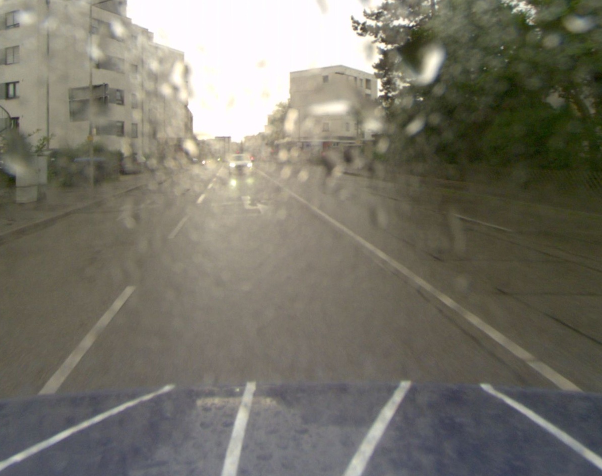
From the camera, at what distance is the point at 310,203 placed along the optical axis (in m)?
14.1

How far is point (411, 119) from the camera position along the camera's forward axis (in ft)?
83.1

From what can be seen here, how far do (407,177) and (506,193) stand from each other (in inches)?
386

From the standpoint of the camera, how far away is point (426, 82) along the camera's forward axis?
74.6ft

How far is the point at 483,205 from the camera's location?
49.5 ft

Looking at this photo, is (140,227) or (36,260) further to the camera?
(140,227)

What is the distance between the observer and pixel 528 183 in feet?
58.0

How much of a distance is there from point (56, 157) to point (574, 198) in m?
21.2

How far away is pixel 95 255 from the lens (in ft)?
25.0

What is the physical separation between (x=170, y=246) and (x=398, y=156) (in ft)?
84.6

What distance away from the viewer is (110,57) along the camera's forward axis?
36128 millimetres

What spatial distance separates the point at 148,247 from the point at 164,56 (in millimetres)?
65751

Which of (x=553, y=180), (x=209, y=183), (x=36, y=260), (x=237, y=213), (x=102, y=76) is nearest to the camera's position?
(x=36, y=260)

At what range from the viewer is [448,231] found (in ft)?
32.1

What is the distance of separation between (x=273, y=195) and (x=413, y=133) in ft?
48.4

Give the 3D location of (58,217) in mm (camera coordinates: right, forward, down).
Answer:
(-6387, 11504, -519)

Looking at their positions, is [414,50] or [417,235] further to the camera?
[414,50]

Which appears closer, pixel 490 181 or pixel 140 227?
pixel 140 227

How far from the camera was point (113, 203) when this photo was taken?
15.2 meters

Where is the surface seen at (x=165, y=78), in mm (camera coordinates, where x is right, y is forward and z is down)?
(-20959, 65843, -24396)

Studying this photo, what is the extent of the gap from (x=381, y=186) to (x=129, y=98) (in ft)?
90.3

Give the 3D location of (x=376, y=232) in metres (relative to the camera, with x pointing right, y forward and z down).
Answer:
(1.44, 9.36, -0.16)

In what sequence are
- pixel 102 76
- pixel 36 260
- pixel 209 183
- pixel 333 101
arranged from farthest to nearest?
pixel 333 101 > pixel 102 76 > pixel 209 183 > pixel 36 260
